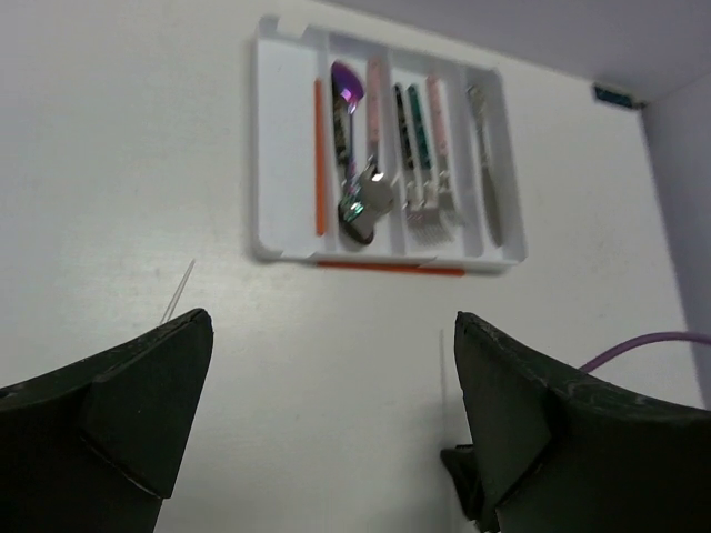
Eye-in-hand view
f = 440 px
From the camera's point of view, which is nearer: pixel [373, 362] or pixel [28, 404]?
pixel [28, 404]
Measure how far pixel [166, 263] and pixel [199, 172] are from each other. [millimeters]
98mm
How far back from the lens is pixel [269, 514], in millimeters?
396mm
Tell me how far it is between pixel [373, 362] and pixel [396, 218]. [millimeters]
163mm
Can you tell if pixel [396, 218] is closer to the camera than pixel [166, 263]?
no
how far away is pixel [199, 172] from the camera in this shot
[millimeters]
435mm
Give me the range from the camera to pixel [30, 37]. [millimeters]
399mm
